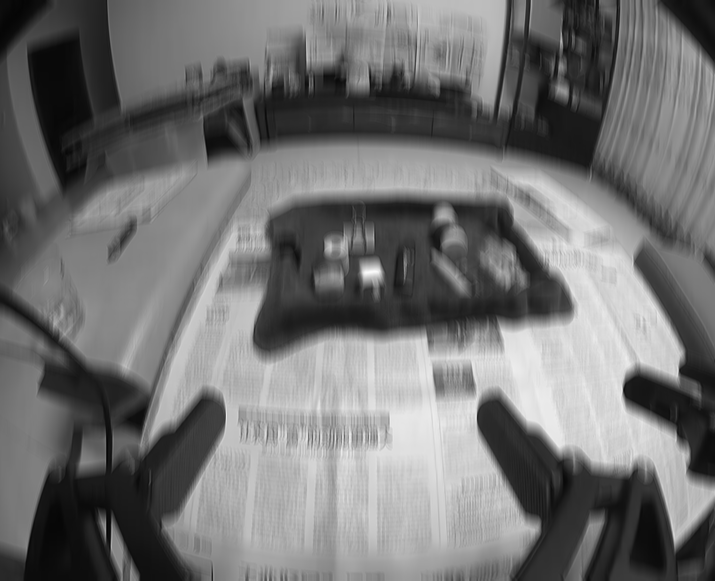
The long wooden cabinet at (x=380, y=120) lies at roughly 188.0 centimeters from the camera.
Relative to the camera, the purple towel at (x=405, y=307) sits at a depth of 29.7 centimeters.
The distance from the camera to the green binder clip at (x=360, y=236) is 39.8 centimeters.
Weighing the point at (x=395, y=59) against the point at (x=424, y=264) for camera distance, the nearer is the point at (x=424, y=264).
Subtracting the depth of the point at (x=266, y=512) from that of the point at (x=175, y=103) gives 74.2 centimeters.
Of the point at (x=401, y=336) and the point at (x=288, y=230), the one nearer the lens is the point at (x=401, y=336).
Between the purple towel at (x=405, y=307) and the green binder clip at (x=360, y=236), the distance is 14.0 centimeters.
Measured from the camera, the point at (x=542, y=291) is 31.0 centimeters away.
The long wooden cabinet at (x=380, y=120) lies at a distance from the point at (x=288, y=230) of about 188.6 centimeters.
